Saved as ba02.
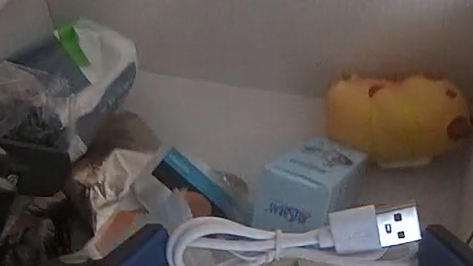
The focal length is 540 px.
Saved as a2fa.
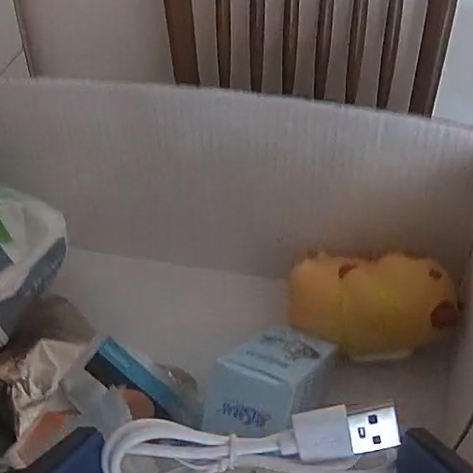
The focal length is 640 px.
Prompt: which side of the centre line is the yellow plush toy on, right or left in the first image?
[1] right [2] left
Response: [1] right

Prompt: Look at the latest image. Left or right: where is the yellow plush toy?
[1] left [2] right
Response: [2] right

